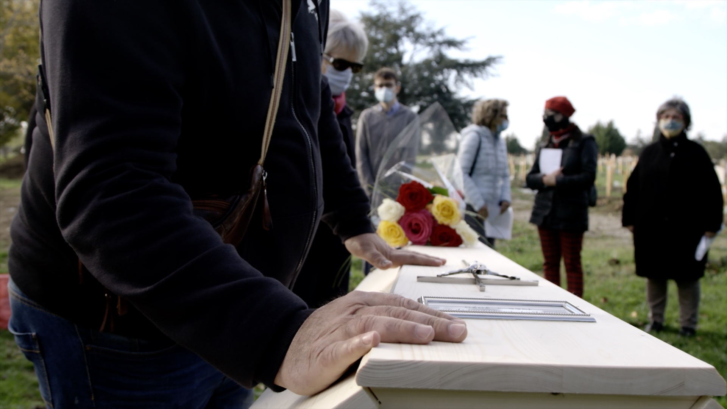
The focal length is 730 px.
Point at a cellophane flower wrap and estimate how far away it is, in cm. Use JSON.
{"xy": [422, 185], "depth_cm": 212.5}
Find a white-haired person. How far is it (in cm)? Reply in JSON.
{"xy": [328, 244], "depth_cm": 254.2}
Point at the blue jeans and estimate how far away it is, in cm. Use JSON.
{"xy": [115, 365], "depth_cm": 123.4}
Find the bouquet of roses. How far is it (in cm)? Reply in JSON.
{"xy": [423, 218], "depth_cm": 199.3}
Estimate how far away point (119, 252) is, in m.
1.056
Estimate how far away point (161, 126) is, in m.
1.099
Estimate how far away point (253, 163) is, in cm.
124.7
